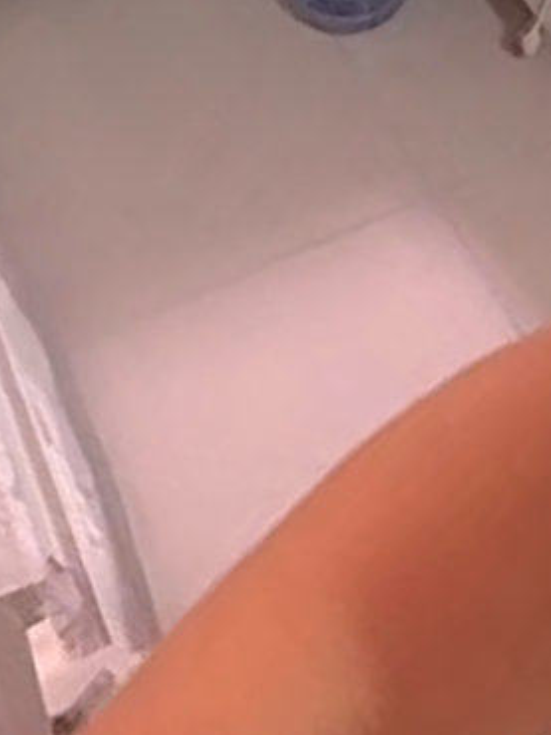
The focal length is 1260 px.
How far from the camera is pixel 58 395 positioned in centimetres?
175.2

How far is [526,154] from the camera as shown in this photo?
2.12 metres

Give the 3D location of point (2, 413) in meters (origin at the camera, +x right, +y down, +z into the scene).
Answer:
(-0.295, 0.046, 1.425)

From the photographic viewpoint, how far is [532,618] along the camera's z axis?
0.29 m

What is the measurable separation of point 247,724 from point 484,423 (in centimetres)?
8.4

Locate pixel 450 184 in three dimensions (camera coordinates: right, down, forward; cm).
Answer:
(30.4, -31.6, 216.1)

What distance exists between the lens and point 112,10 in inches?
86.42

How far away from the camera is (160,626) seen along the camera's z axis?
160.8 cm

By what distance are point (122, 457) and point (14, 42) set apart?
84.4cm

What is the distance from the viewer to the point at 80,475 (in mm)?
1696

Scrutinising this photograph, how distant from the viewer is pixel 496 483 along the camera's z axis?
0.29 metres

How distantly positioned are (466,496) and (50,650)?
3.341 ft

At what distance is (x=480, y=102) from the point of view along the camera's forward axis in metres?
2.12

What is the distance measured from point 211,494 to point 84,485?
0.17 m

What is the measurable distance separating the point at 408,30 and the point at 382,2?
0.07 metres

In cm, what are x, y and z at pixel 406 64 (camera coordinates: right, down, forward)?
(22.8, -52.5, 214.8)

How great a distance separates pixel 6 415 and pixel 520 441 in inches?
46.75

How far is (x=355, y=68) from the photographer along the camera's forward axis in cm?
216.8
